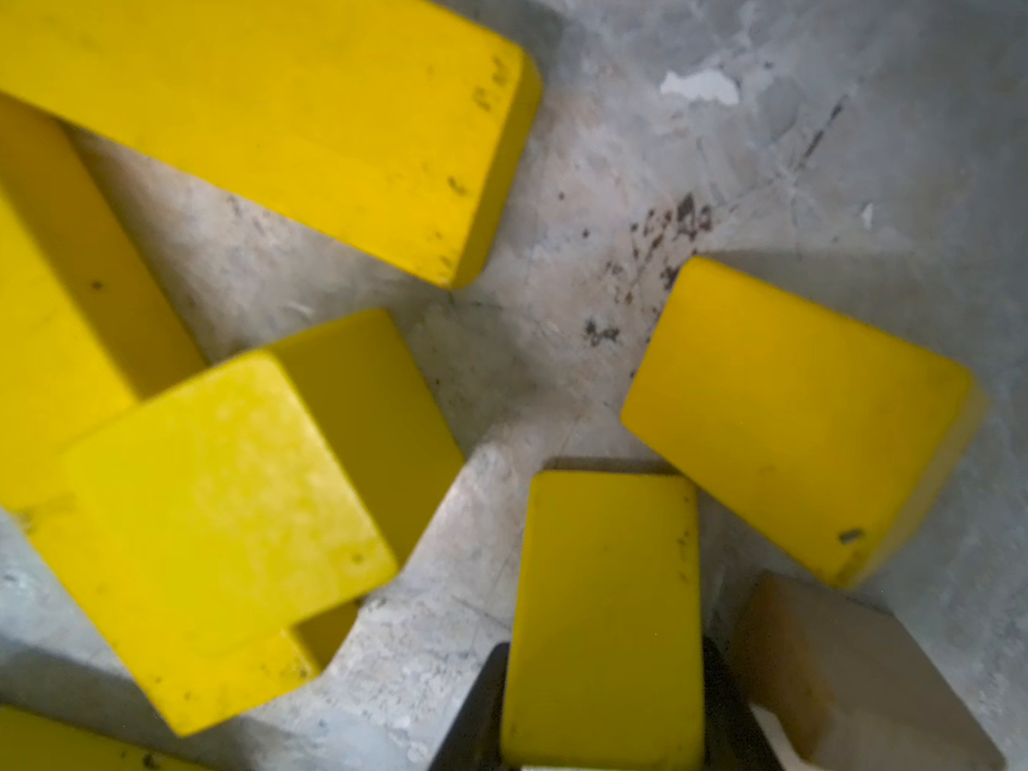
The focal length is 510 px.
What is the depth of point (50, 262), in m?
0.07
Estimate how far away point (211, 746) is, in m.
0.10
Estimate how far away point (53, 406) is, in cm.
6.9
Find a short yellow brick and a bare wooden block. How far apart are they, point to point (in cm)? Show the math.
Short yellow brick: pixel (603, 682), depth ≈ 7.1 cm
Bare wooden block: pixel (828, 660), depth ≈ 7.6 cm
Gap across the image ≈ 3.4 cm
Depth gap = 7.6 - 7.1 = 0.5 cm
Straight-line distance = √(gap across the image² + depth gap²) = √(3.4² + 0.5²) = 3.4 cm
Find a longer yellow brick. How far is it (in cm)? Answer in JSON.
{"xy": [236, 53], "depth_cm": 6.0}
